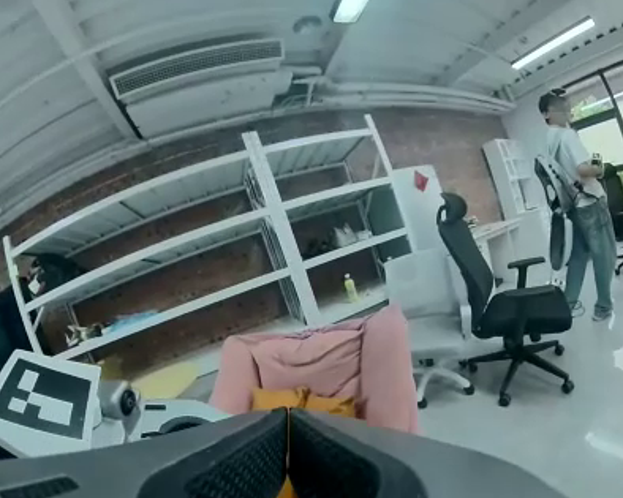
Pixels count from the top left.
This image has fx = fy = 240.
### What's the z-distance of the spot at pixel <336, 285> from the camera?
2.30m.

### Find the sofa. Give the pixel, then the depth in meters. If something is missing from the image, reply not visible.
<315, 362>, 0.64m

